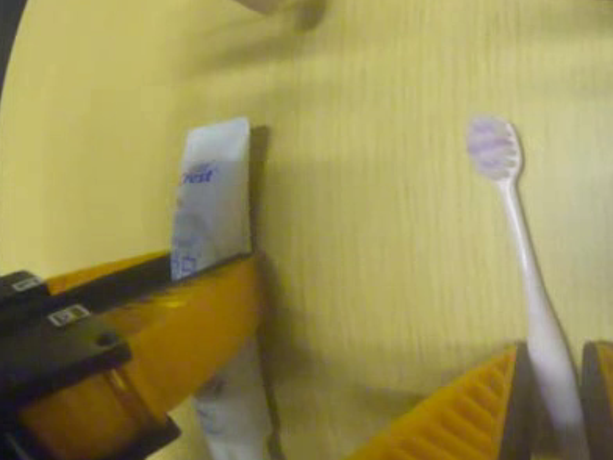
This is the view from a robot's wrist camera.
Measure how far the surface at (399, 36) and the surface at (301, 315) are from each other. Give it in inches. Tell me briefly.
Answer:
About 4.8in.
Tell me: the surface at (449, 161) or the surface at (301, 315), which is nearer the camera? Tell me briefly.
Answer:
The surface at (449, 161), I think.
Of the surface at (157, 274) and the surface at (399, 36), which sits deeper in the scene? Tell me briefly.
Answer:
It's the surface at (157, 274).
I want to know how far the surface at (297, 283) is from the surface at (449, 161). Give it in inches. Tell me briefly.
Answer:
I get 3.2in.
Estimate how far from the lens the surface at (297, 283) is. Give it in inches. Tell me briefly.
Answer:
Around 7.7in.
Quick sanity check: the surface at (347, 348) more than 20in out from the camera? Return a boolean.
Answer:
false
